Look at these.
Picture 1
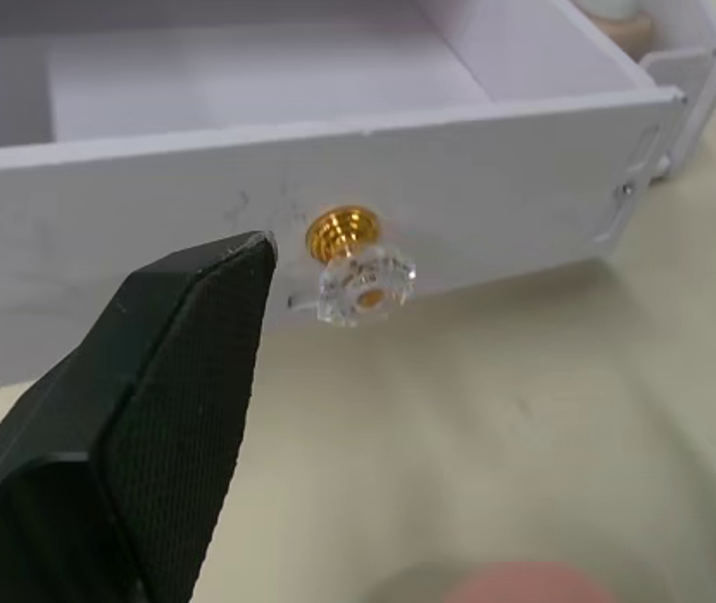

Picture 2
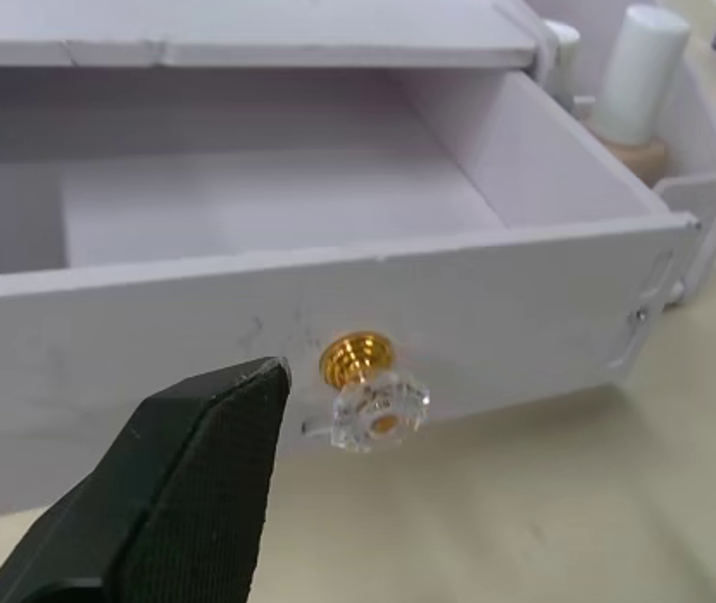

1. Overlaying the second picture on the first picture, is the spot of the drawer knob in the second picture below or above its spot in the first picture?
Below
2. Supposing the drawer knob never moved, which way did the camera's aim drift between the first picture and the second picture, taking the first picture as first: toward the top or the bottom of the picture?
The top
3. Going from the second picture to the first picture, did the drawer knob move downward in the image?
No
